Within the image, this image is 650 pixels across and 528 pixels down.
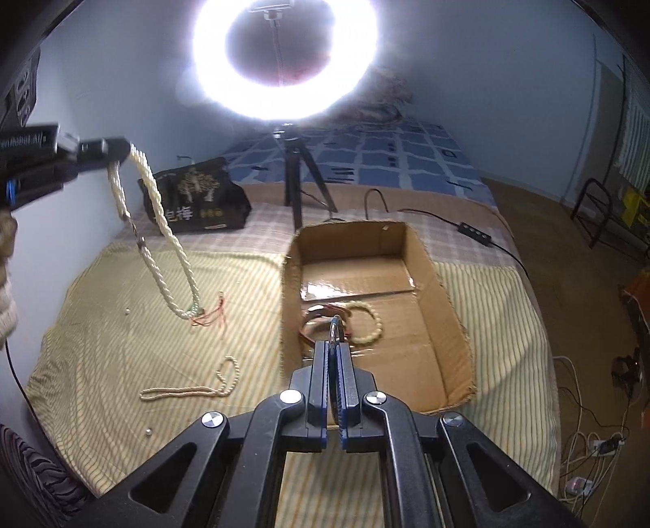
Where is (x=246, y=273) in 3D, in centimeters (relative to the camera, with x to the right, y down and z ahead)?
(-12.7, -1.4, 37.9)

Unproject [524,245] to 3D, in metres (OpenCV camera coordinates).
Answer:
(0.953, -0.176, 0.922)

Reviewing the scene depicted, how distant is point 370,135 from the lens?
91.7cm

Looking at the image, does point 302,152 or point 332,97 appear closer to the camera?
point 332,97

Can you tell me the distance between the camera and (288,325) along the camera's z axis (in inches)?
10.14

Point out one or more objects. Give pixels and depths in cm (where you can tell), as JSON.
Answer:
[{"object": "cream bead bracelet", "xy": [371, 325]}, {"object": "thin pearl strand", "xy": [190, 390]}, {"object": "thin dark ring", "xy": [334, 327]}, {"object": "reddish bangle", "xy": [313, 325]}, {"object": "open cardboard box", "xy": [447, 304], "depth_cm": 25.1}]

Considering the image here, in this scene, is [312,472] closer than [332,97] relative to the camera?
Yes

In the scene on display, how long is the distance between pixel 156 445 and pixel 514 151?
2081mm

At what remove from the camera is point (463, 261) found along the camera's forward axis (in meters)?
0.377

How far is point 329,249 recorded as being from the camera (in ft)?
1.222

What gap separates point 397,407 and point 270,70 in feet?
1.363

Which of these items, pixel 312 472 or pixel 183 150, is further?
pixel 183 150

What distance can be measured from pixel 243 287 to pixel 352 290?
0.162 metres

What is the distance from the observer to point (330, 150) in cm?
79.2

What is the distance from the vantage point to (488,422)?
20.7 centimetres

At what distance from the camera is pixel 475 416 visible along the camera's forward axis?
215 millimetres

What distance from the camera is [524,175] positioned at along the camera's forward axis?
1.260m

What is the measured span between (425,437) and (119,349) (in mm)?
434
